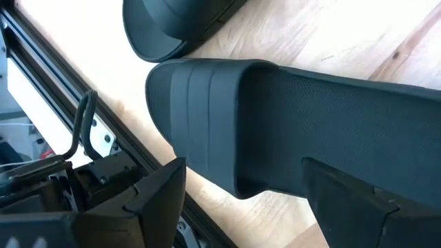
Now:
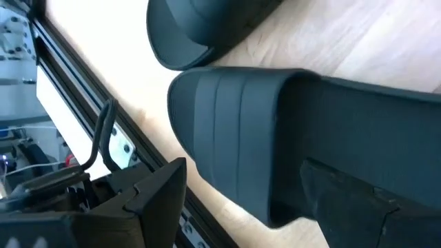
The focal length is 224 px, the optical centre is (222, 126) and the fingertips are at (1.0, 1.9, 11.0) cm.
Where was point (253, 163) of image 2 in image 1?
[221, 144]
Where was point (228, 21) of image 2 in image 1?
[199, 17]
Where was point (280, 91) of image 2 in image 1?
[241, 80]
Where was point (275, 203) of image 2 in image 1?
[241, 178]
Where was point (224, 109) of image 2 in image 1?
[195, 98]
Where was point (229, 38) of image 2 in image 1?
[202, 33]
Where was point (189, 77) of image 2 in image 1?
[165, 68]
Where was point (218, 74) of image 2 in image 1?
[191, 66]
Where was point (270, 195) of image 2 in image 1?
[236, 172]
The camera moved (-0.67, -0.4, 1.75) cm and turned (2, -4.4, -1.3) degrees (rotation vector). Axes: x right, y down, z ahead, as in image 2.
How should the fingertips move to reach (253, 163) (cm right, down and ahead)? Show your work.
Same point in image 1: (221, 144)
Lens distortion: small
With the camera's turn undone = (221, 144) rotated by (-2, 4.4, 1.3) degrees = (238, 152)
Disparity in x = 238 - 253 = -15 px
Pixels from centre = 238 - 222 = 16 px
Depth = (focal length * move right - pixels from centre * move ahead) / disparity = (224 * (-0.67) - 16 * 1.75) / (-15) = (-150.08 - 28) / (-15) = -178.08 / (-15) = 11.9 cm
Right of the camera = (x - centre x) * depth / focal length = (253 - 222) * 11.9 / 224 = 1.6 cm
Down from the camera = (y - centre y) * depth / focal length = (163 - 126) * 11.9 / 224 = 2.0 cm
Offset = (right, down, depth) - fingertips = (1.6, 2.0, 11.9) - (1.0, 1.9, 11.0) = (0.6, 0.1, 0.9) cm
If I closed now, would that point be between the fingertips? maybe
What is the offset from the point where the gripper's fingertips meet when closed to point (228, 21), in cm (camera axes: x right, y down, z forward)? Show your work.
Same point in image 1: (199, 17)
Lens distortion: small
With the camera's turn undone = (199, 17) rotated by (-2, 4.4, 1.3) degrees = (219, 27)
Disparity in x = 219 - 228 = -9 px, too small to triangulate
Estimated depth ~ 13.9 cm
Right of the camera = (x - centre x) * depth / focal length = (228 - 222) * 13.9 / 224 = 0.4 cm
Down from the camera = (y - centre y) * depth / focal length = (21 - 126) * 13.9 / 224 = -6.5 cm
Offset = (right, down, depth) - fingertips = (0.4, -6.5, 13.9) - (1.0, 1.9, 11.0) = (-0.6, -8.4, 2.9) cm
If I closed now, would that point be between the fingertips? no
